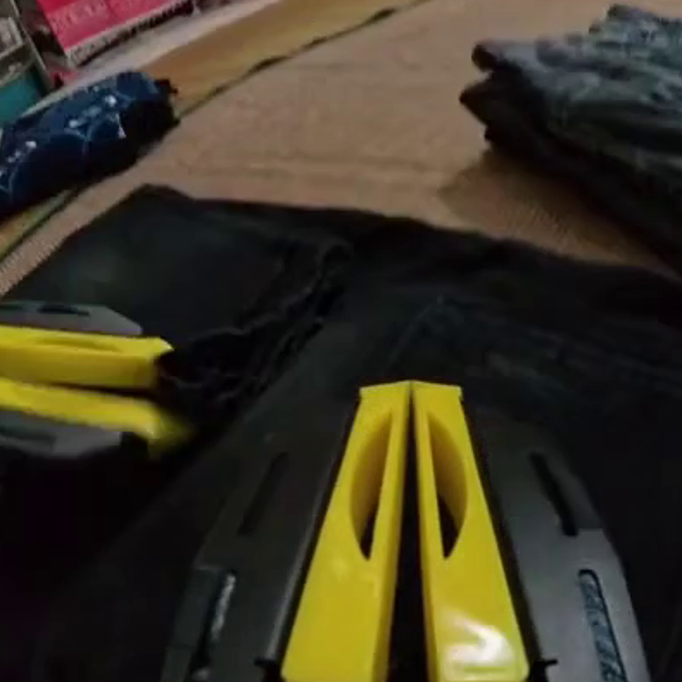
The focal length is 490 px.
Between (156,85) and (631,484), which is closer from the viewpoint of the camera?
(631,484)

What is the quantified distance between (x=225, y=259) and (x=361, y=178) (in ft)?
0.455

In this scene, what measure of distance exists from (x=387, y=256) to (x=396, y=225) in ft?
0.089

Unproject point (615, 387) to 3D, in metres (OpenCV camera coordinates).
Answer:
(0.117, 0.018, 0.188)

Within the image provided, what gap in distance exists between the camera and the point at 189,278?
0.353 meters

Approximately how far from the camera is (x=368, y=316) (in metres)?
0.265

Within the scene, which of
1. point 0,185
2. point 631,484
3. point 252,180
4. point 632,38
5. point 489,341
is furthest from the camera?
point 0,185

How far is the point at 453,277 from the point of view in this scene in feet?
0.870

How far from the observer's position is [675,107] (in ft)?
0.769

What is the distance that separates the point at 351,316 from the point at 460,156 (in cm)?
21.3

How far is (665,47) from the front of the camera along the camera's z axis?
0.968 ft

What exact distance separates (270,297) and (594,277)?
0.187 meters

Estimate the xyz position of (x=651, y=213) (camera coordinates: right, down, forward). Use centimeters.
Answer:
(17.9, -8.0, 24.7)

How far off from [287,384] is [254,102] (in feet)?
1.846

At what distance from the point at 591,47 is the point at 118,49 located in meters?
2.583

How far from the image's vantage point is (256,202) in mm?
399

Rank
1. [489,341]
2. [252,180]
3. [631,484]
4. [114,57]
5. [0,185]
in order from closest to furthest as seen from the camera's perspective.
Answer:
1. [631,484]
2. [489,341]
3. [252,180]
4. [0,185]
5. [114,57]

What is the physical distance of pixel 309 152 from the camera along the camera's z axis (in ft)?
1.577

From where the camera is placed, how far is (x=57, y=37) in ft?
6.428

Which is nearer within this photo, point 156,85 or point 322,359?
point 322,359

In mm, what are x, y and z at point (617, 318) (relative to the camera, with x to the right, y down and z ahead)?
(130, -13, 208)

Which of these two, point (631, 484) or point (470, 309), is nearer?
point (631, 484)

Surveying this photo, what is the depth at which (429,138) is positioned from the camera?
0.433m
